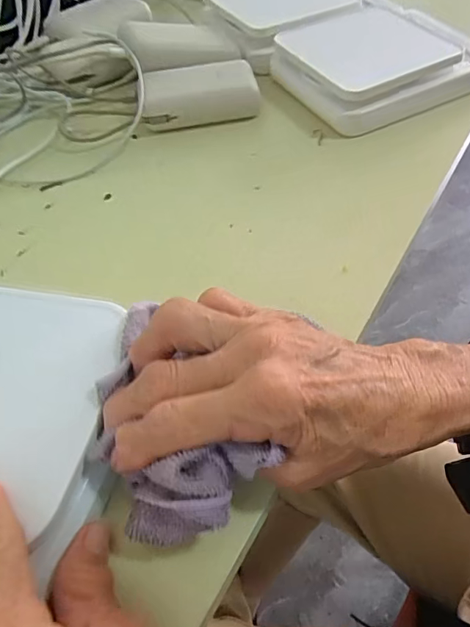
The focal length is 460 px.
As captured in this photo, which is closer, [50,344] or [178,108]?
[50,344]

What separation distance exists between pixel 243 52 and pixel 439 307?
2.937ft

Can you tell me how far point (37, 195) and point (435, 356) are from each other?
1.081ft

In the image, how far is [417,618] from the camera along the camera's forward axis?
0.399 meters

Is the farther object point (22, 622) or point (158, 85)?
point (158, 85)

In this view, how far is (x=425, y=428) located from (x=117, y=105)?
39.7 cm

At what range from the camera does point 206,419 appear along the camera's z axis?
0.176 meters

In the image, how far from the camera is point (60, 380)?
237 millimetres

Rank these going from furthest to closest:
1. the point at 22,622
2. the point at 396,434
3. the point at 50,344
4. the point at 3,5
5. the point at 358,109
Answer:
the point at 3,5 > the point at 358,109 > the point at 50,344 > the point at 396,434 > the point at 22,622

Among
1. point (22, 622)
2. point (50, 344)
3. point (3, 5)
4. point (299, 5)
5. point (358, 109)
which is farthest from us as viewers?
point (299, 5)

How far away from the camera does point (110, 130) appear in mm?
445

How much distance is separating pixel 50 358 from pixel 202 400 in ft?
0.341

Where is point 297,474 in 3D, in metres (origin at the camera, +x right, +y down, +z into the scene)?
(0.027, 0.070, 0.186)

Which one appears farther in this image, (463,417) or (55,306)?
(55,306)

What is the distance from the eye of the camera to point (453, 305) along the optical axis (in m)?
1.163

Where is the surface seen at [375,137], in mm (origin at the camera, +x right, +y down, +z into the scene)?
(126, -145, 417)

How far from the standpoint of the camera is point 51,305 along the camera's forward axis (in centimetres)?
26.8

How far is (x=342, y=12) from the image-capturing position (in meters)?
0.475

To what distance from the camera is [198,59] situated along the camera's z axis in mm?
471

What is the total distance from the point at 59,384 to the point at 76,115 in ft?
0.986

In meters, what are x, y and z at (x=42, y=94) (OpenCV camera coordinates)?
(-0.170, -0.191, 0.487)

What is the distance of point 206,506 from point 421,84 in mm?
388

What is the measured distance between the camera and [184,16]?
2.079 feet
